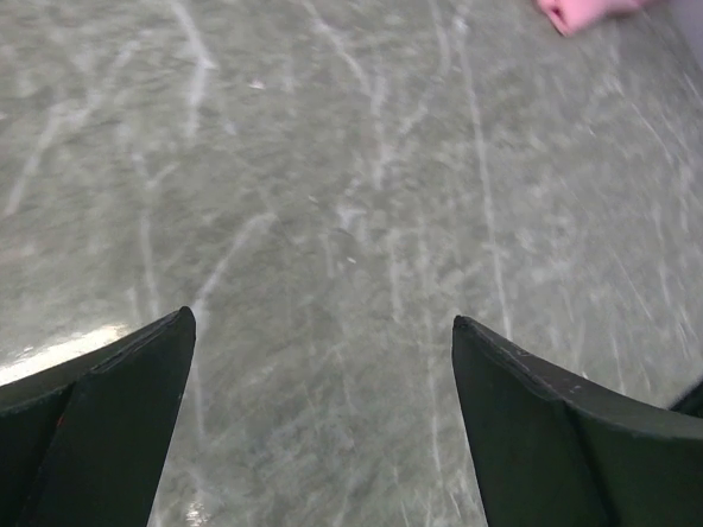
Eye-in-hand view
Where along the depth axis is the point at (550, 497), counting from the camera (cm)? 8.0 centimetres
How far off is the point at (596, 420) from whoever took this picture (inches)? 2.7 inches
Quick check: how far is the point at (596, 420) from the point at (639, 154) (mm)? 565 millimetres
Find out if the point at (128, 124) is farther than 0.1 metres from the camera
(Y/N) Y
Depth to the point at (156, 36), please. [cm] 34.5 centimetres
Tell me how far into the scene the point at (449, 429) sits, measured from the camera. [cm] 36.2 centimetres
